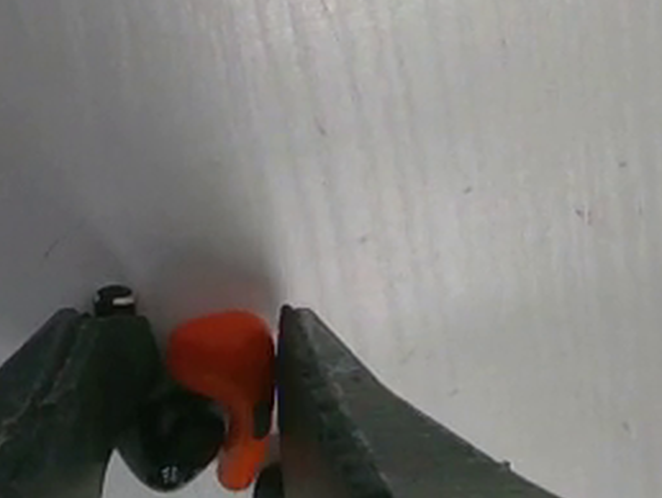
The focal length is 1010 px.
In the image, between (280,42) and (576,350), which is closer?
(280,42)

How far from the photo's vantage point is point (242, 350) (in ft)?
0.488

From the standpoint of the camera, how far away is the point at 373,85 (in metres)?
0.146

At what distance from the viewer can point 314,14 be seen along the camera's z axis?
14.0cm

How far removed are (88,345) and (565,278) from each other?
3.23 inches

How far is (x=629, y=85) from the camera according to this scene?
0.519 feet

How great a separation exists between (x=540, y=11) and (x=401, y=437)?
78 mm

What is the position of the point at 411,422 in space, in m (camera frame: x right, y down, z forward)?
(0.007, 0.017, 0.100)

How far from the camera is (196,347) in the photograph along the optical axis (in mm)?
148

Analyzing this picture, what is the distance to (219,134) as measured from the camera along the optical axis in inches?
5.61

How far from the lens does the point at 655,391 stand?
183 millimetres

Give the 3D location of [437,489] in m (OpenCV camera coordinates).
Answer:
(0.008, 0.019, 0.084)

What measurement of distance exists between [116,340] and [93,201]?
0.066 ft

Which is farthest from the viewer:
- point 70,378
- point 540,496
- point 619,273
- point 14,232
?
point 619,273

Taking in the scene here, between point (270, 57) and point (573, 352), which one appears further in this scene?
point (573, 352)

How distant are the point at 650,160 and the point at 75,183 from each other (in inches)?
3.50

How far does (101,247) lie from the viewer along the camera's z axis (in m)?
0.144

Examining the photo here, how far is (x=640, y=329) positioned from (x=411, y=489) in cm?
10.4

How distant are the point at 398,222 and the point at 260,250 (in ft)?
0.071

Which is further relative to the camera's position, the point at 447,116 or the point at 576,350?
the point at 576,350

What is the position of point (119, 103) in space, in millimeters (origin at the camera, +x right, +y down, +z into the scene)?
(-29, -20, 137)

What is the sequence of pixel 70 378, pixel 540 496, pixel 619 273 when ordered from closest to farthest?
1. pixel 540 496
2. pixel 70 378
3. pixel 619 273

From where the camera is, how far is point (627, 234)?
0.169m
